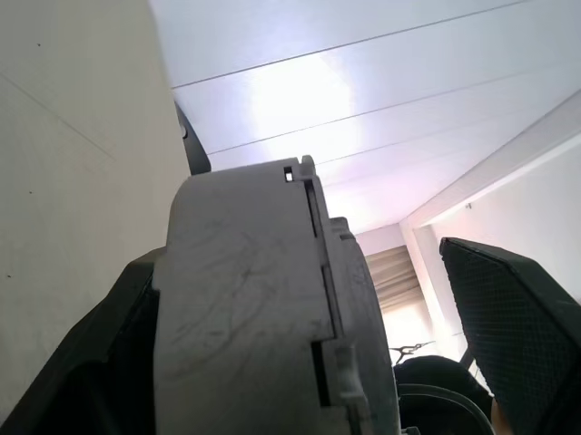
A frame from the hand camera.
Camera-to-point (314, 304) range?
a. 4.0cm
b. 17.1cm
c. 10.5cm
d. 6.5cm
d
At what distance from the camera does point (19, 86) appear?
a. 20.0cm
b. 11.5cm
a
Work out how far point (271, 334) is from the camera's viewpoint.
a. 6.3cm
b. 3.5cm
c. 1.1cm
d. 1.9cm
a
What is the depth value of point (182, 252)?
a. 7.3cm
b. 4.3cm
a
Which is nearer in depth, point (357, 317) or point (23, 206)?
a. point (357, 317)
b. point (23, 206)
a
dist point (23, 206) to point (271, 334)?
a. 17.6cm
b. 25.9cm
a
